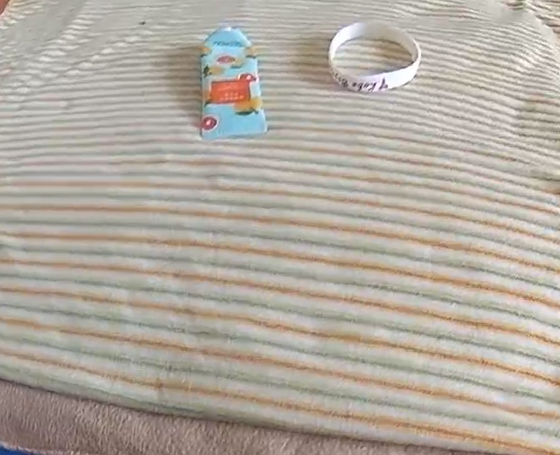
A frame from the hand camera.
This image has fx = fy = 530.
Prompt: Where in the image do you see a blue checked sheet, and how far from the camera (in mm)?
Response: Not in this picture.

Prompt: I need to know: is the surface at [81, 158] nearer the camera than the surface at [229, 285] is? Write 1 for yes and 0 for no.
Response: 0

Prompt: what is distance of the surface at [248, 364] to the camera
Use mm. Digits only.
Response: 206

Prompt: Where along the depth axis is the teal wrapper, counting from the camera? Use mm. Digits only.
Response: 325

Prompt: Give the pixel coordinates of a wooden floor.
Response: No wooden floor in this image.

